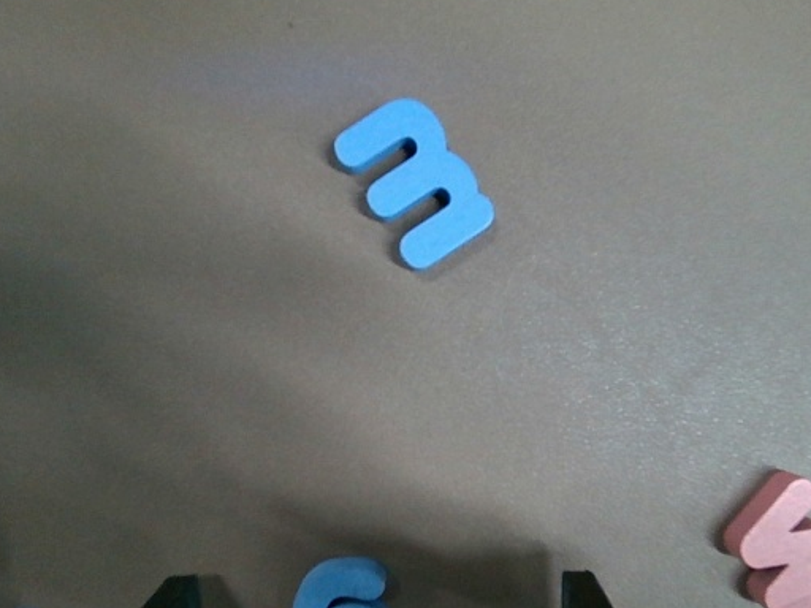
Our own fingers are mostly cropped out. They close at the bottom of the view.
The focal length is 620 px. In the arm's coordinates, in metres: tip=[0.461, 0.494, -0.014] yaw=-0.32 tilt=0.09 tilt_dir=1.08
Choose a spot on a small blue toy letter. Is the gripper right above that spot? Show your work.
Small blue toy letter: pixel (404, 122)
Spot straight below the gripper: (383, 581)
Gap right in the picture: about 0.007 m
Gap up in the picture: about 0.115 m
Picture right, in the arm's axes = (cos(yaw), sin(yaw)) = (cos(-0.32), sin(-0.32)) = (0.949, -0.315)
Picture up, in the arm's axes = (-sin(yaw), cos(yaw)) = (0.315, 0.949)
Move = gap right * picture right + gap up * picture up = 0.007 * (0.949, -0.315) + 0.115 * (0.315, 0.949) = (0.043, 0.107) m
Target = tip + move = (0.461, 0.494) + (0.043, 0.107) = (0.504, 0.601) m
Length of the move = sqrt(0.043^2 + 0.107^2) = 0.115 m
Lined up (within 0.02 m)? 0.115 >= 0.02, so no
